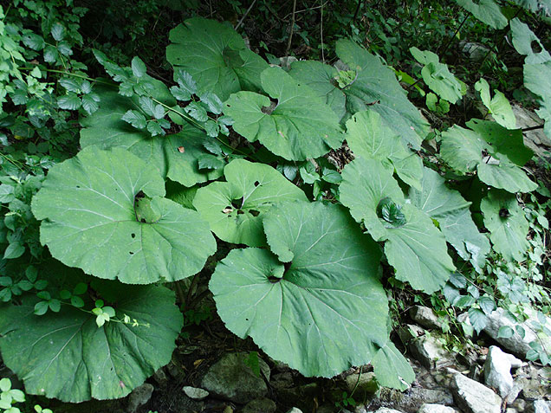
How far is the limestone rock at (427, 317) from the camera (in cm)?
258.4
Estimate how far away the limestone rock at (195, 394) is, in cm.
206.4
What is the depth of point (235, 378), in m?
2.098
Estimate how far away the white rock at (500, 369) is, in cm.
228.5
